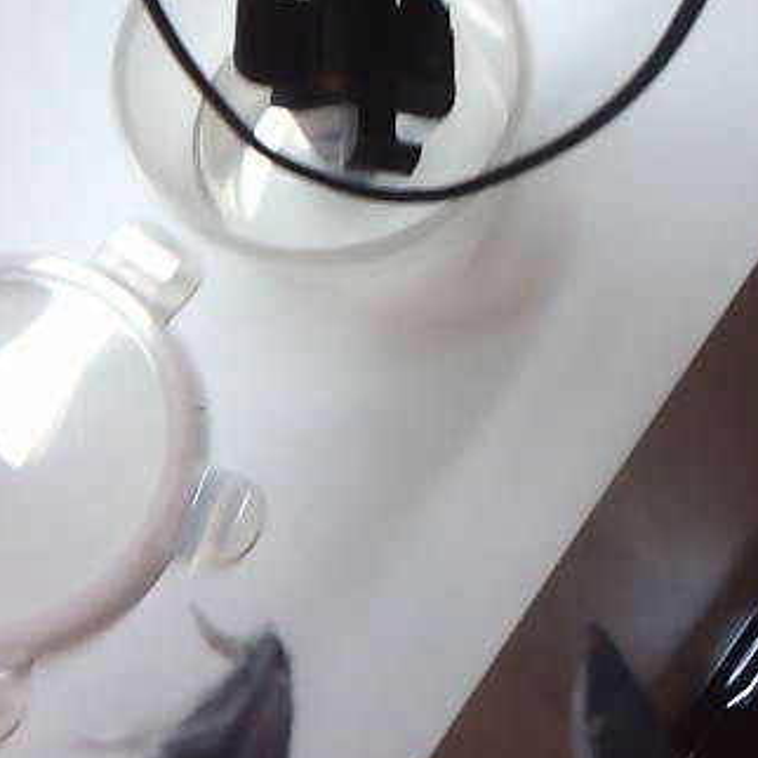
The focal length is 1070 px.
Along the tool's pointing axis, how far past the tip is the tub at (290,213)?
Still 34.2 centimetres.

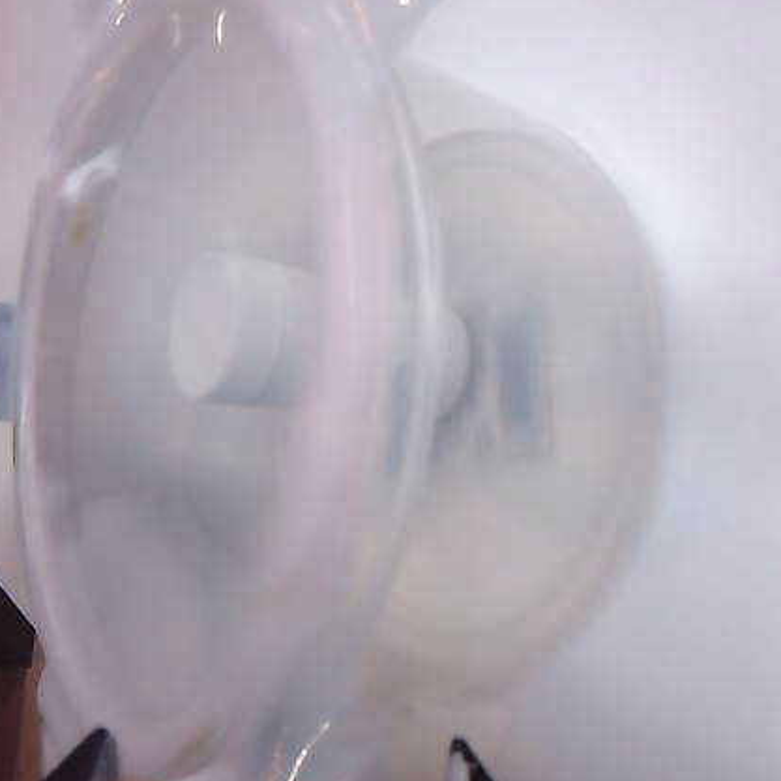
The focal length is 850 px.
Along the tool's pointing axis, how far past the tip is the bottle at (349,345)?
Still 5.2 centimetres.

